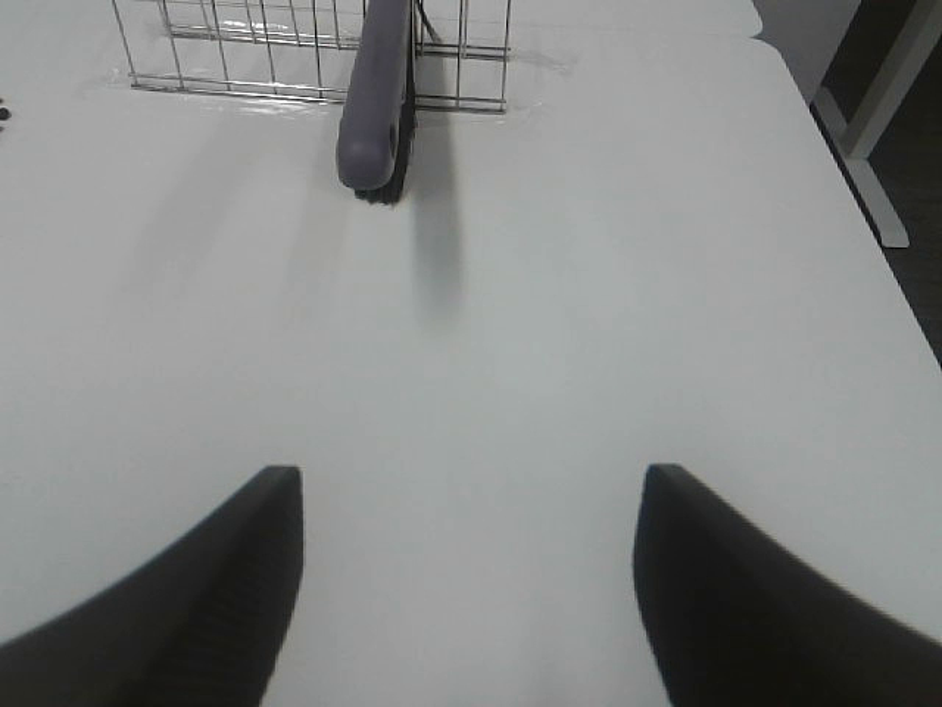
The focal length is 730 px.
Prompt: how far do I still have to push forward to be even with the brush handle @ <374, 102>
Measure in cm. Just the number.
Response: 29.4

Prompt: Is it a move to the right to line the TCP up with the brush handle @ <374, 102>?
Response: No.

